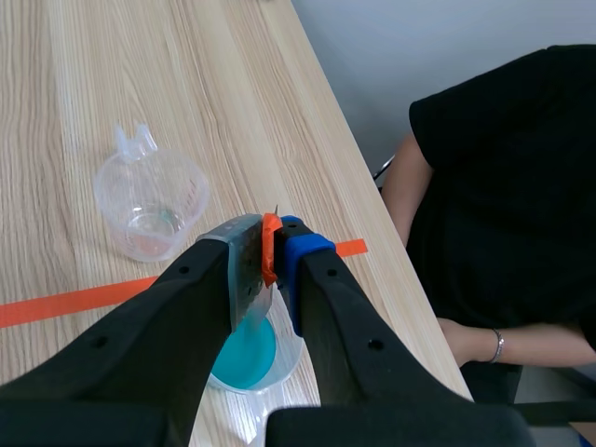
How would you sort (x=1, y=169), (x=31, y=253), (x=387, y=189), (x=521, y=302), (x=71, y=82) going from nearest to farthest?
(x=31, y=253), (x=1, y=169), (x=71, y=82), (x=521, y=302), (x=387, y=189)

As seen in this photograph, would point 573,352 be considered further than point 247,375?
Yes

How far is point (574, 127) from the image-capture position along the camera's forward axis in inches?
19.58

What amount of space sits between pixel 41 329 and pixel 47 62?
31.7 centimetres

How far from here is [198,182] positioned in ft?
1.144

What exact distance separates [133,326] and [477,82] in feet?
2.110

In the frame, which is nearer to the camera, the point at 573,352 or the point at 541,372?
the point at 573,352

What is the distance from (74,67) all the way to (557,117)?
64.5 cm

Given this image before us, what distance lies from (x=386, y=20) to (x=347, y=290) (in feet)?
2.672

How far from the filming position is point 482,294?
0.609 metres

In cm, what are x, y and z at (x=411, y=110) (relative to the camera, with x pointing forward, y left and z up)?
(67.0, -19.8, 20.5)

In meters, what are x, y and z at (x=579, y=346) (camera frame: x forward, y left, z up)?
(0.630, -0.484, -0.220)

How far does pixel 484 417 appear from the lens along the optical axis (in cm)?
4.5

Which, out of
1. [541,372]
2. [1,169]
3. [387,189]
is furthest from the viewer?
[541,372]

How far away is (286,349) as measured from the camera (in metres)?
0.325

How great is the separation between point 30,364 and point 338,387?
0.336 meters

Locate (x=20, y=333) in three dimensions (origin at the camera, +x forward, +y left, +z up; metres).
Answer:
(0.304, 0.240, -0.095)

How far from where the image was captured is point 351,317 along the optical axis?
0.074m

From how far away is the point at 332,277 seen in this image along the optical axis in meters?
0.088

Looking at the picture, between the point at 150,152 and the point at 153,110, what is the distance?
149mm

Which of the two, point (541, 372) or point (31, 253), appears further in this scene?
point (541, 372)

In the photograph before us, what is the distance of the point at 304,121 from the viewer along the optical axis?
0.558m

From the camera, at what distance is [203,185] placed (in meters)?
0.342
